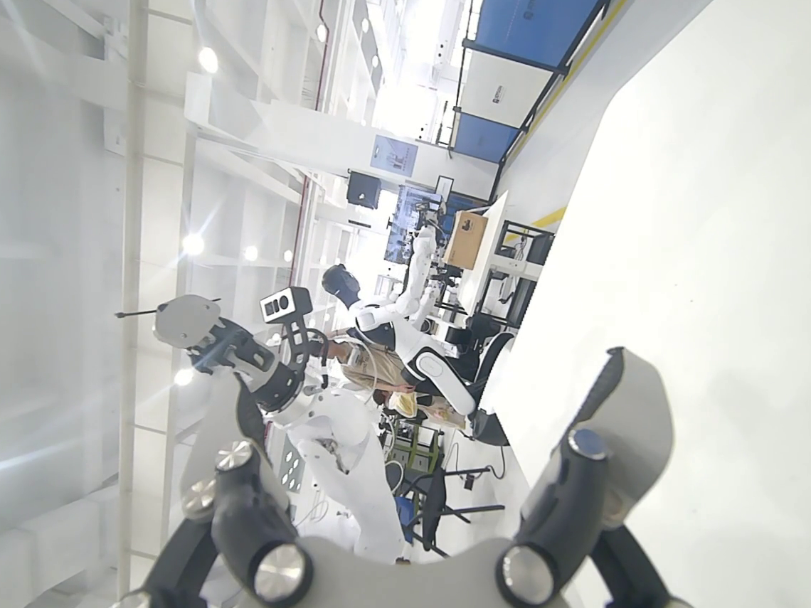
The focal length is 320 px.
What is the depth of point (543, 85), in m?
3.316
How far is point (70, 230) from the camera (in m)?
2.825
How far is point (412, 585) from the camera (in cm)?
5.8
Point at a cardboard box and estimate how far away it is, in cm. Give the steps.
Pixel: (469, 230)
Endpoints: (459, 266), (472, 213)
Span in pixels = √((472 - 459)² + (266 - 213)²) = 55 px
Physical span ≈ 29.6 cm
Distance = focal length · physical span / span in pixels = 320 · 29.6 / 55 = 172.2 cm
